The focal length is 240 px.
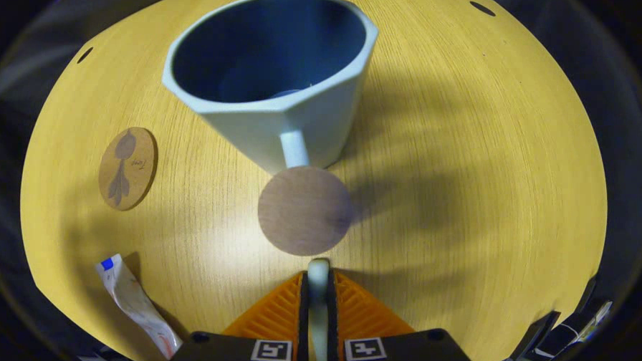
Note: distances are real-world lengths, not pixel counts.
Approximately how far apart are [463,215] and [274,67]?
6.34 inches

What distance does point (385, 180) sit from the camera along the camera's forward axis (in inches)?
5.40

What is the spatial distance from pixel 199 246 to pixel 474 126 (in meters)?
0.222

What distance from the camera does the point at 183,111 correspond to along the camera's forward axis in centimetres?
15.3

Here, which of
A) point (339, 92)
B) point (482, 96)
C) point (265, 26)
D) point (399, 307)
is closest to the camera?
point (339, 92)

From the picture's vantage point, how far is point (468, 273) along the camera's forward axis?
122 millimetres

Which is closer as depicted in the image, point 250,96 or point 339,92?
point 339,92

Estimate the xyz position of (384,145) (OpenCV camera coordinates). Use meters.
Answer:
(0.041, -0.026, 0.142)

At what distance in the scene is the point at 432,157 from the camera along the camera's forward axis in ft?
0.458

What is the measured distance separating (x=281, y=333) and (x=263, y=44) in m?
0.157

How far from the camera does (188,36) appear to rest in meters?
0.060

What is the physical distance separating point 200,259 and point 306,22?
16.9 cm

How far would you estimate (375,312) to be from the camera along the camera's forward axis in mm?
89

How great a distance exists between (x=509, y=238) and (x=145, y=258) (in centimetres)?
27.9

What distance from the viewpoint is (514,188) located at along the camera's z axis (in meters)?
0.134

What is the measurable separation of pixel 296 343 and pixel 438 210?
118 mm

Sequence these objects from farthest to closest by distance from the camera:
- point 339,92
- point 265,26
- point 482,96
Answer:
point 482,96, point 265,26, point 339,92

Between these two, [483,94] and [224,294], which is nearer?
[224,294]

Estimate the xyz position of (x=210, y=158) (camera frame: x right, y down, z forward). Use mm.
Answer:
(-76, -17, 145)

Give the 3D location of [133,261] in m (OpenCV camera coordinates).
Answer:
(-0.149, 0.073, 0.127)

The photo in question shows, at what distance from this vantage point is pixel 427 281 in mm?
123

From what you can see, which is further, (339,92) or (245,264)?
(245,264)

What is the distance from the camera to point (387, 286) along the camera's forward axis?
4.86 inches
